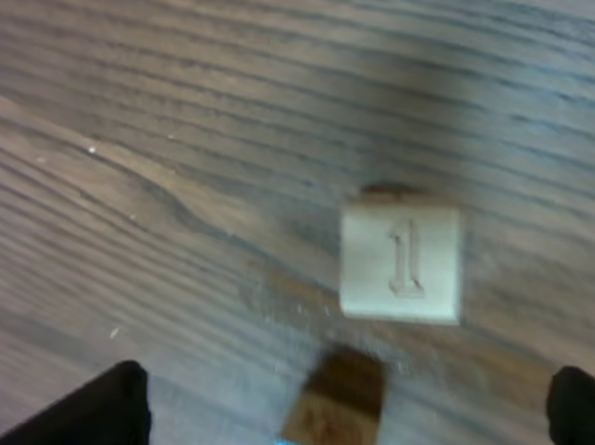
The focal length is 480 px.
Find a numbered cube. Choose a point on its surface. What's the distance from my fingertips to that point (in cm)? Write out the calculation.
Where the fingertips would meet: pixel (359, 390), depth: about 9.5 cm
Numbered cube: pixel (402, 230), depth: about 12.1 cm
Forward = object depth - fingertip depth = 12.1 - 9.5 = 2.6 cm
Right of the fingertips: about 1.1 cm
Down from the fingertips: about -3.0 cm
Distance = sqrt(forward^2 + right^2 + down^2) = sqrt(2.6^2 + 1.1^2 + (-3.0)^2) = 4.1 cm
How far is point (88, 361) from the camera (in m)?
0.17
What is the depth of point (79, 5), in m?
0.15
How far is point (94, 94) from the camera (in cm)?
15.7
